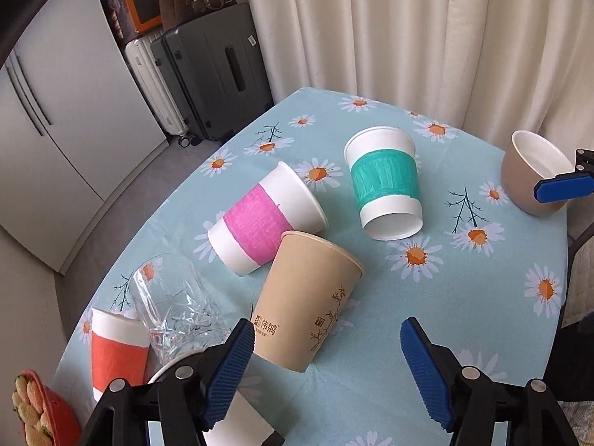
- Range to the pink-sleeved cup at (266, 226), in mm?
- Around 192 mm.
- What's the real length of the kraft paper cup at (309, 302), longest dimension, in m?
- Around 0.089 m.
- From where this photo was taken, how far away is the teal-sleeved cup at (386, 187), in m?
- Around 0.199 m.
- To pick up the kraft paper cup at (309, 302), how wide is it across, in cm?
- Around 5.6 cm.
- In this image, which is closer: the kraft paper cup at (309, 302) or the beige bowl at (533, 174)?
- The kraft paper cup.
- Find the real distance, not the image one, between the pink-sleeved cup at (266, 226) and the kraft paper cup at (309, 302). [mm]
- Around 71 mm.
